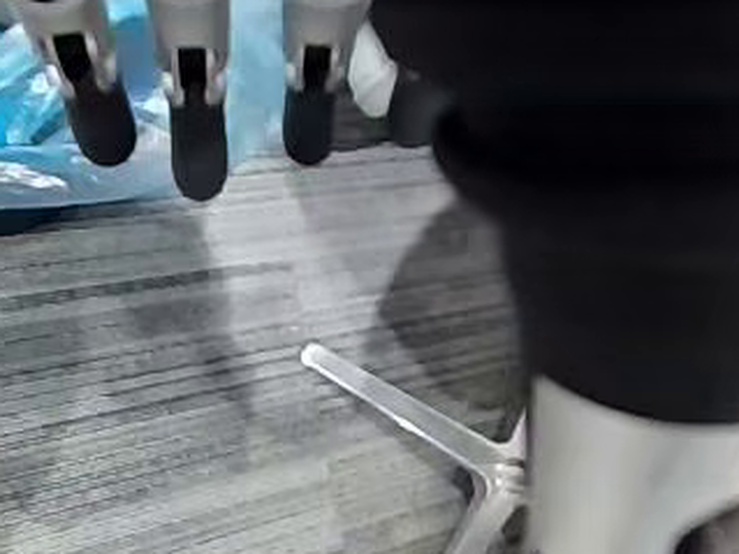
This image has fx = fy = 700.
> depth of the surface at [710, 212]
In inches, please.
About 2.2in.
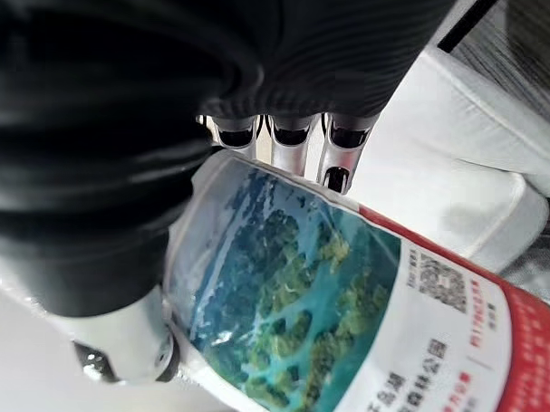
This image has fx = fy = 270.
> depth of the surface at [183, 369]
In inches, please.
About 3.1in.
